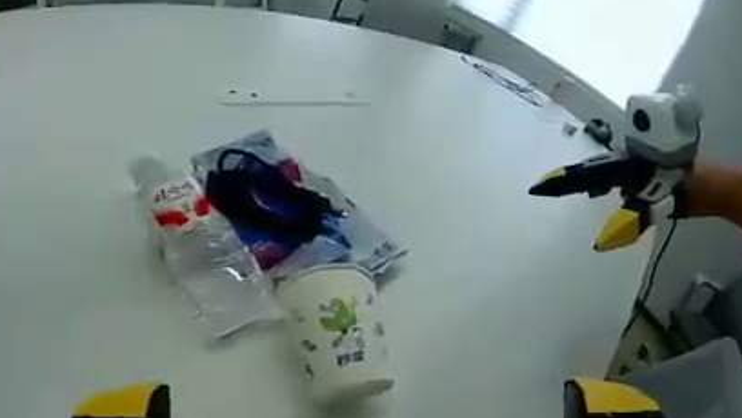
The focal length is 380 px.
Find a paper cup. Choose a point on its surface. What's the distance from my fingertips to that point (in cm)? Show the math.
Where the fingertips would meet: pixel (360, 366), depth ~ 12.4 cm
Paper cup: pixel (330, 306), depth ~ 23.5 cm
Forward = object depth - fingertip depth = 23.5 - 12.4 = 11.1 cm
Right of the fingertips ~ -2.1 cm
Down from the fingertips ~ 0.4 cm
Total distance = sqrt(forward**2 + right**2 + down**2) = sqrt(11.1**2 + (-2.1)**2 + 0.4**2) = 11.3 cm
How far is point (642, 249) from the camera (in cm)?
71.7
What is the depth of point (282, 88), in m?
0.60
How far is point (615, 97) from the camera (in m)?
2.01
